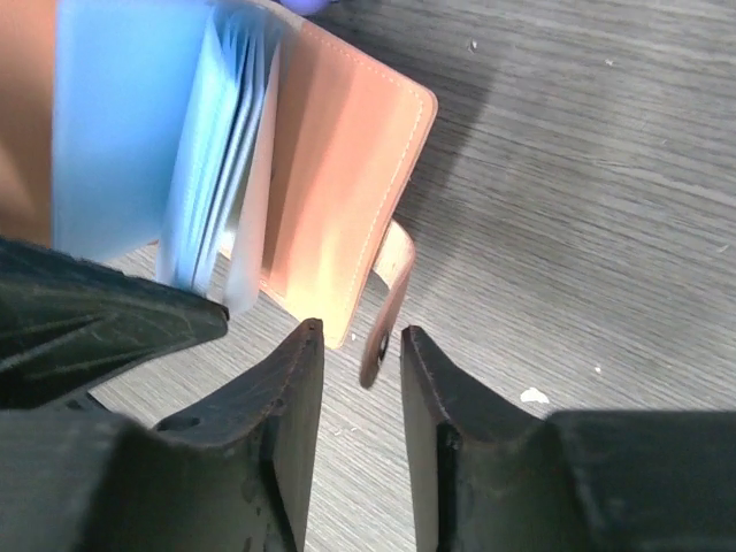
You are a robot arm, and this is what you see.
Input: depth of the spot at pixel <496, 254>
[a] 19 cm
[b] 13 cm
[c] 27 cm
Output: [a] 19 cm
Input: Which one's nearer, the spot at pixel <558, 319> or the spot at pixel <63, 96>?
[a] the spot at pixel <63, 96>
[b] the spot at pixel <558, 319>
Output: [a] the spot at pixel <63, 96>
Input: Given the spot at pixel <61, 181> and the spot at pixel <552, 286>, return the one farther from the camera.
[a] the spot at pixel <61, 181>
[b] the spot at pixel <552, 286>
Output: [b] the spot at pixel <552, 286>
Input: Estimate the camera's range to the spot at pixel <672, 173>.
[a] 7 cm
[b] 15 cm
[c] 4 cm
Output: [b] 15 cm
